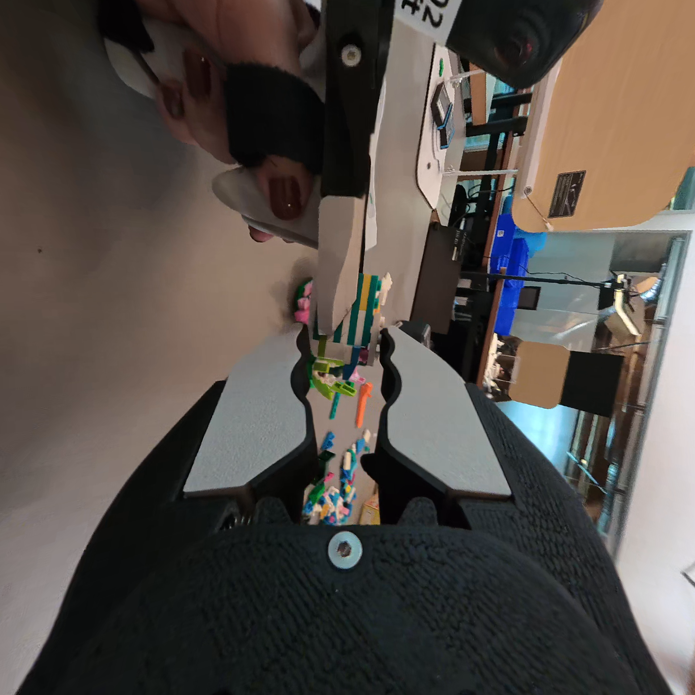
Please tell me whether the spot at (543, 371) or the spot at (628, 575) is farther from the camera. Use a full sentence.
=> Checking the spot at (543, 371) against the spot at (628, 575), the farther from the camera turns out to be the spot at (628, 575).
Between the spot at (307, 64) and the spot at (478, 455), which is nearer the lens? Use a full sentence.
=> In this photo, of the spot at (478, 455) and the spot at (307, 64), the one closer to the camera is the spot at (478, 455).
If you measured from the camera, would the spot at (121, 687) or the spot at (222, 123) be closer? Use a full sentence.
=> Looking at the spot at (121, 687) and the spot at (222, 123), the camera sits closer to the spot at (121, 687).
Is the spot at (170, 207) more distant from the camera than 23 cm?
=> no
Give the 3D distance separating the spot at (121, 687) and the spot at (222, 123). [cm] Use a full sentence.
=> The distance of the spot at (121, 687) from the spot at (222, 123) is about 15.3 cm.
